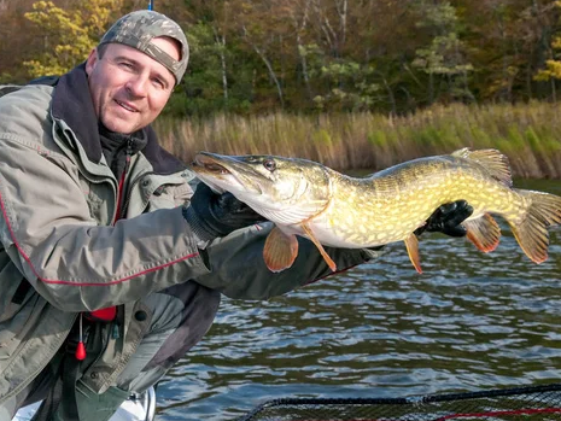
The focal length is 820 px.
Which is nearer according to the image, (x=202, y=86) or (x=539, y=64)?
(x=539, y=64)

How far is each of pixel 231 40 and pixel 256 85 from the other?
2418mm

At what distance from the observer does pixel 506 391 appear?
10.7 ft

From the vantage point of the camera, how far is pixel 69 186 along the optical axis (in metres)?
2.46

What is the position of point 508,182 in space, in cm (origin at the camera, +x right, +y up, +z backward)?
(88, 11, -316)

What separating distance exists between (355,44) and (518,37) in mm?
7325

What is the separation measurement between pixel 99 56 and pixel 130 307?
3.06ft

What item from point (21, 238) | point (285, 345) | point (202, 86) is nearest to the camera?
point (21, 238)

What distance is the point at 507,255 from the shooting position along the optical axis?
31.0ft

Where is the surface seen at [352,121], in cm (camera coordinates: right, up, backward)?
(167, 207, -1892)

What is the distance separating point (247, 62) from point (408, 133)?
21616mm

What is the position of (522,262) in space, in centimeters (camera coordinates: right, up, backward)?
(268, -57, -905)

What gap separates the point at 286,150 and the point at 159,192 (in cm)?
1496

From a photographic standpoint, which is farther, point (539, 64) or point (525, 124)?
point (539, 64)

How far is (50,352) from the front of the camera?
103 inches

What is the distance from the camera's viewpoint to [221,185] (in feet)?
7.34

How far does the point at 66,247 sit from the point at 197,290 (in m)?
0.93

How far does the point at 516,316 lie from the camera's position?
6.88 metres

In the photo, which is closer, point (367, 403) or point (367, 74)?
point (367, 403)

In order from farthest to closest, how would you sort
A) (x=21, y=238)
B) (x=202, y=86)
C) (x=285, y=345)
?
(x=202, y=86)
(x=285, y=345)
(x=21, y=238)

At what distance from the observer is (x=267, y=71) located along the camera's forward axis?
122ft

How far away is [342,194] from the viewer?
2600 millimetres

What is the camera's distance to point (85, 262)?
2293 mm
